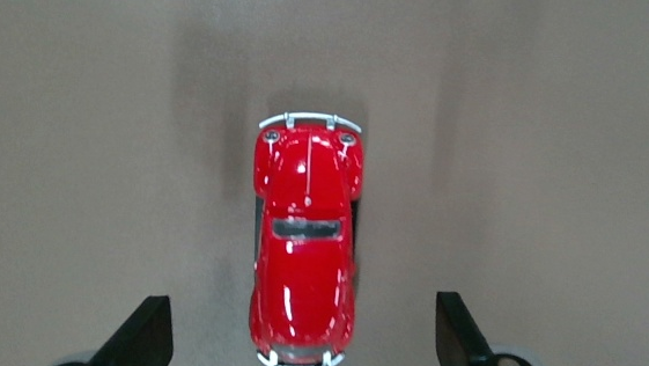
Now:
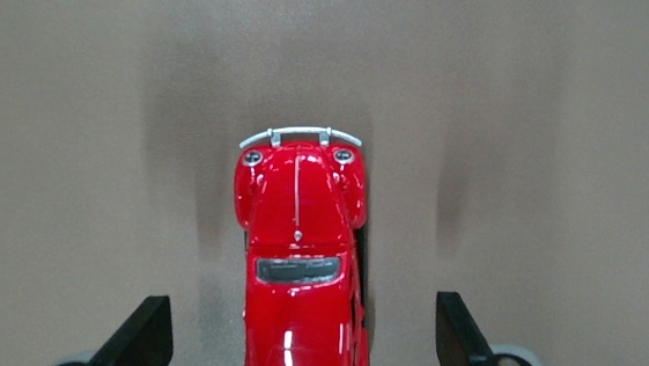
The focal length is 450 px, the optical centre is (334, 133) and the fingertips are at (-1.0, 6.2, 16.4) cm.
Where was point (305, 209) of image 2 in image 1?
[315, 180]
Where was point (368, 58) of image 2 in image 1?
[368, 54]
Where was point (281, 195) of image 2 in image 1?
[295, 168]
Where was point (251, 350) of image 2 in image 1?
[262, 293]
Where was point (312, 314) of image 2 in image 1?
[315, 265]
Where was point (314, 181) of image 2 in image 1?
[323, 157]
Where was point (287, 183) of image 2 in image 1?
[300, 159]
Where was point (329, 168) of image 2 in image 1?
[335, 148]
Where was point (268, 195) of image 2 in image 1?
[284, 168]
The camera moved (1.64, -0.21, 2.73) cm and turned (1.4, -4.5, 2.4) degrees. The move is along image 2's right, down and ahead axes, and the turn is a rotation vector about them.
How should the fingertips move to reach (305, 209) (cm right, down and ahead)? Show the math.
In image 1: (315, 180)
Lens distortion: small
With the camera's turn undone = (315, 180) rotated by (-1.4, 4.5, -2.4) degrees = (353, 191)
Shift in x = 353 − 305 = 48 px
Pixels from centre = 353 − 334 = 19 px
Depth = (focal length × move right − pixels from centre × move ahead) ÷ shift = (450 × 1.64 − 19 × 2.73) ÷ 48 = (738 − 51.87) ÷ 48 = 686.13 ÷ 48 = 14.3 cm
Right of the camera = (x − centre x) × depth ÷ focal length = (305 − 334) × 14.3 ÷ 450 = -0.9 cm
Down from the camera = (y − centre y) × depth ÷ focal length = (209 − 133) × 14.3 ÷ 450 = 2.4 cm
Offset = (right, down, depth) − fingertips = (-0.9, 2.4, 14.3) − (-1.0, 6.2, 16.4) = (0.1, -3.8, -2.1) cm
Would the fingertips close on that exact spot? no
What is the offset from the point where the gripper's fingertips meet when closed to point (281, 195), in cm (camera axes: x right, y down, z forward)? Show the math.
In image 1: (295, 168)
Lens distortion: small
With the camera's turn undone = (295, 168) rotated by (-1.4, 4.5, -2.4) degrees = (332, 180)
Shift in x = 332 − 281 = 51 px
Pixels from centre = 332 − 334 = -2 px
Depth = (focal length × move right − pixels from centre × move ahead) ÷ shift = (450 × 1.64 − (-2) × 2.73) ÷ 51 = (738 − (-5.46)) ÷ 51 = 743.46 ÷ 51 = 14.6 cm
Right of the camera = (x − centre x) × depth ÷ focal length = (281 − 334) × 14.6 ÷ 450 = -1.7 cm
Down from the camera = (y − centre y) × depth ÷ focal length = (195 − 133) × 14.6 ÷ 450 = 2.0 cm
Offset = (right, down, depth) − fingertips = (-1.7, 2.0, 14.6) − (-1.0, 6.2, 16.4) = (-0.7, -4.2, -1.8) cm
Would the fingertips close on that exact spot? no
